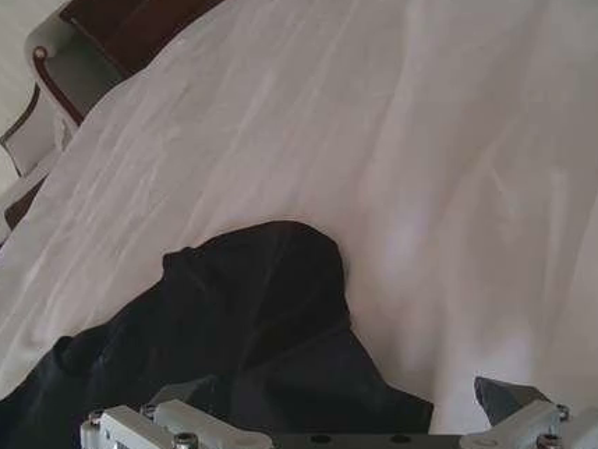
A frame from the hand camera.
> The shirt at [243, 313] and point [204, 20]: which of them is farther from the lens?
point [204, 20]
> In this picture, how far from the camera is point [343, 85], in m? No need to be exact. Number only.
0.53
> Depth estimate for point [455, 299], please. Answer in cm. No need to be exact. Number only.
27
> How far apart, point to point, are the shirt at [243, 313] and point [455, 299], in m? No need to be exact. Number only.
0.17
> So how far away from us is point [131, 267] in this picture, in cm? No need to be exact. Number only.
58
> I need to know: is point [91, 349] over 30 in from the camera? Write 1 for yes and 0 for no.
0
